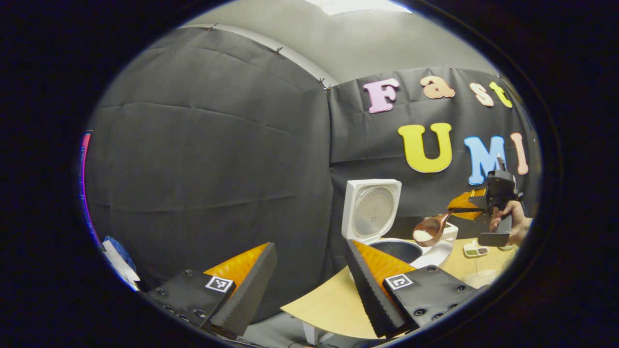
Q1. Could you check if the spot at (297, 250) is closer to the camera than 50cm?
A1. nope

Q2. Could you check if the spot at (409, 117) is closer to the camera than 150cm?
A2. yep

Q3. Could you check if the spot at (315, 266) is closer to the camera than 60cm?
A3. nope

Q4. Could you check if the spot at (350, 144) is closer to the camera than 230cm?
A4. yep

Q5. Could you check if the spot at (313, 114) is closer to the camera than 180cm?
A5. yep

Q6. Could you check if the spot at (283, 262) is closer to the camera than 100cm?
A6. yep

